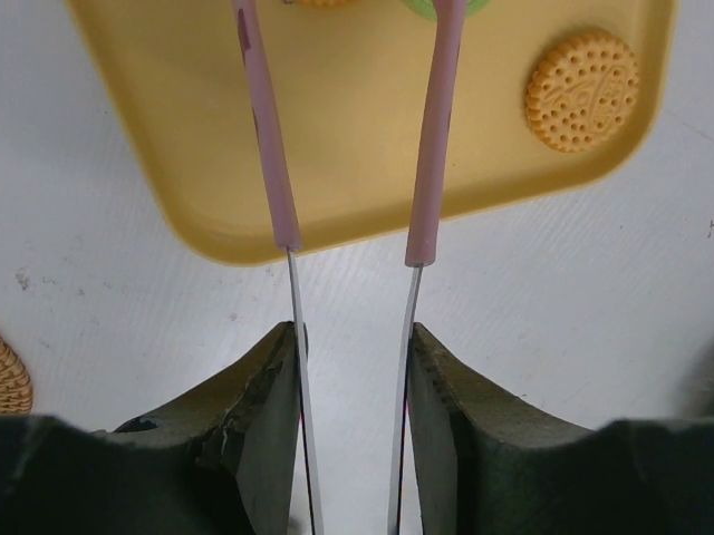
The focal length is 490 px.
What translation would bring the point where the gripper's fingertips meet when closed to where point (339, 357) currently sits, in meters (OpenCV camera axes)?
(-0.009, 0.032, 0.132)

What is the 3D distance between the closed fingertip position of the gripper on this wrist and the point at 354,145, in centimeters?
9.7

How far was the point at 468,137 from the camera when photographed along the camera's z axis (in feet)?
0.716

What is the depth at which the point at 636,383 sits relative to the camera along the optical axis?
33.7cm

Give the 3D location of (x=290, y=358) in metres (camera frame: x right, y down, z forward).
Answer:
(-0.016, 0.022, 0.117)

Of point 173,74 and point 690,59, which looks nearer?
point 173,74

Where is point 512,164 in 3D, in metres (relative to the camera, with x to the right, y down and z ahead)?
(0.074, -0.049, 0.229)

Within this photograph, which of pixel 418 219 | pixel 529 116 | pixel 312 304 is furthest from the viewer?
pixel 312 304

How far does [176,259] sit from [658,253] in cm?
26.4

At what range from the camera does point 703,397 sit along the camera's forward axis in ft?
1.176

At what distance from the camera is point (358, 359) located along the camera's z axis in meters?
0.284

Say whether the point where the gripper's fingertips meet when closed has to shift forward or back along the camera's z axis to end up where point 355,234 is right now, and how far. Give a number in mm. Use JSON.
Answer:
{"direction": "forward", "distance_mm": 81}

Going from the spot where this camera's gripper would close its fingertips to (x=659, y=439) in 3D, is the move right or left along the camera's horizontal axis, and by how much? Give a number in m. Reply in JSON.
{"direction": "right", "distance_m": 0.021}

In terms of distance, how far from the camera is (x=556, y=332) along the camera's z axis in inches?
11.70

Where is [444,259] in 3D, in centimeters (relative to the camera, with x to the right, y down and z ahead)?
(4.6, -0.4, 25.5)

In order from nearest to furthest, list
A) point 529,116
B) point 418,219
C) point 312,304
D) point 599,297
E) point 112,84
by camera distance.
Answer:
1. point 418,219
2. point 112,84
3. point 529,116
4. point 312,304
5. point 599,297

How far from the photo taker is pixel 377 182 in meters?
0.223

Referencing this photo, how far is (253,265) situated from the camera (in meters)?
0.225

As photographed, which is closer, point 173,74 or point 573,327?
point 173,74

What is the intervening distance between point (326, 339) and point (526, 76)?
165mm

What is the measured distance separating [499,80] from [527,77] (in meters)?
0.013

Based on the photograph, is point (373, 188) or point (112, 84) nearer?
point (112, 84)

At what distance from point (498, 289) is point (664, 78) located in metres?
0.126

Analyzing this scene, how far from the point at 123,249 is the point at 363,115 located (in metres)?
0.126

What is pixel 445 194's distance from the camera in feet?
0.758

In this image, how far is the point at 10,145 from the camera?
0.193m

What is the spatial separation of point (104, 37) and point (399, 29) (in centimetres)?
11.0
